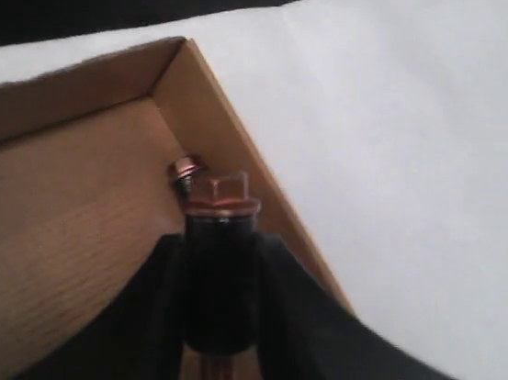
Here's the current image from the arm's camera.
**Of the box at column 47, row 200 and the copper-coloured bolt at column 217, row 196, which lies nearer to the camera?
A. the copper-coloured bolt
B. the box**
A

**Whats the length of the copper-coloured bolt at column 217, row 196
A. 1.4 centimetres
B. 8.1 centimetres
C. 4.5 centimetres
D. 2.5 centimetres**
A

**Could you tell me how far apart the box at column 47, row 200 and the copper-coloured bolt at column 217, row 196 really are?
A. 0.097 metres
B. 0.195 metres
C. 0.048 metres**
A

